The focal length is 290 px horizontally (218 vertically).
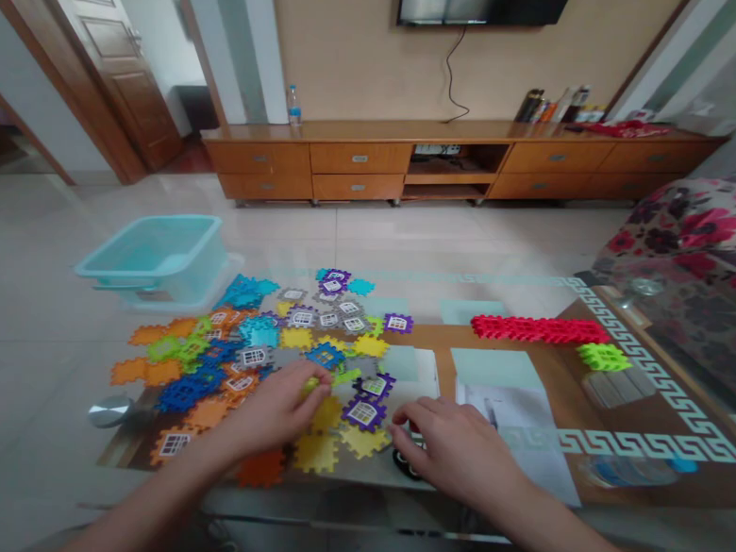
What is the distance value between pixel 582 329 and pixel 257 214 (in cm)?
195.3

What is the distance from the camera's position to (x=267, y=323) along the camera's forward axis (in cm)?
48.7

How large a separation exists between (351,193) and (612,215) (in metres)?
1.61

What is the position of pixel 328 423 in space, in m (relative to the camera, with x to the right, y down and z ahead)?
(-0.052, 0.255, 0.356)

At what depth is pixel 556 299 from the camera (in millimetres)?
1341

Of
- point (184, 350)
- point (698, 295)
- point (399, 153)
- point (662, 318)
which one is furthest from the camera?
point (399, 153)

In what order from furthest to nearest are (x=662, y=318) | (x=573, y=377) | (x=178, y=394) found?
(x=662, y=318), (x=573, y=377), (x=178, y=394)

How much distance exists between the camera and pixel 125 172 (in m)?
2.01

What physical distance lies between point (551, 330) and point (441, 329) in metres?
0.61

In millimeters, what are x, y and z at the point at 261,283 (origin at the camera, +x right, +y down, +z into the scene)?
(-226, 21, 598)

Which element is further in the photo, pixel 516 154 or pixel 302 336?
pixel 516 154

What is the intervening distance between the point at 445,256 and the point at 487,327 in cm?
109.3

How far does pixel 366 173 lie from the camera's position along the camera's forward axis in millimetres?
1634

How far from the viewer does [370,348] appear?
1.517 ft

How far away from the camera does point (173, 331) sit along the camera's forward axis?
18.45 inches

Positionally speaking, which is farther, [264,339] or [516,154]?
[516,154]

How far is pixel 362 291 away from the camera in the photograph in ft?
1.95

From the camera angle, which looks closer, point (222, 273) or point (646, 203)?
point (222, 273)

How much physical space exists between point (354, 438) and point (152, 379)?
1.038 feet

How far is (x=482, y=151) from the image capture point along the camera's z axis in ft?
6.52

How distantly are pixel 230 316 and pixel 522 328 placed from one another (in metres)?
0.51

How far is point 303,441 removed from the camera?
33.8 cm

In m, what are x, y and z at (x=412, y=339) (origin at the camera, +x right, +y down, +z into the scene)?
(0.148, 0.286, 0.987)
